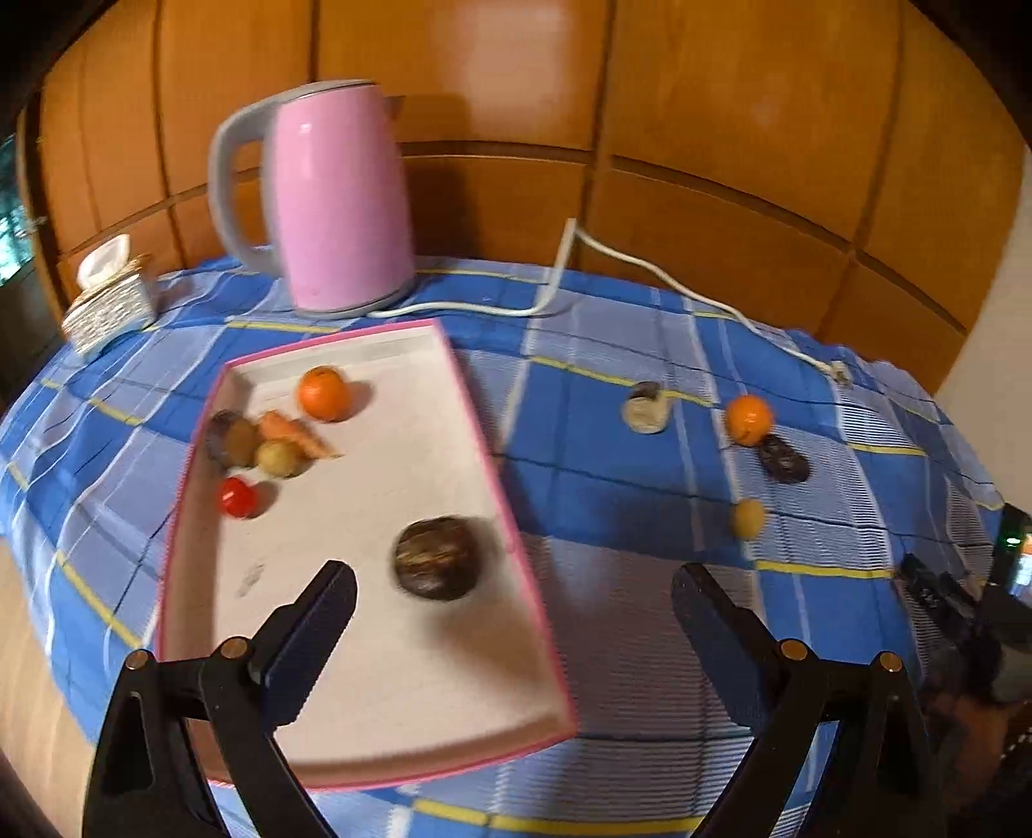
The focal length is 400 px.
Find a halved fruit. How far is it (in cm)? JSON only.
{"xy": [645, 407], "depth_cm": 27.0}
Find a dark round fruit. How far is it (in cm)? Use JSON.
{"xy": [438, 559], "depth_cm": 17.2}
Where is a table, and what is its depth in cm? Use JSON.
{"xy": [599, 412], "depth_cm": 29.2}
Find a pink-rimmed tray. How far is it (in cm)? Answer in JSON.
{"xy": [413, 644], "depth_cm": 16.6}
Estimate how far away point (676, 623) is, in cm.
18.5
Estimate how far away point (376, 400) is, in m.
0.277
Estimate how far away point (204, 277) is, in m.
0.468
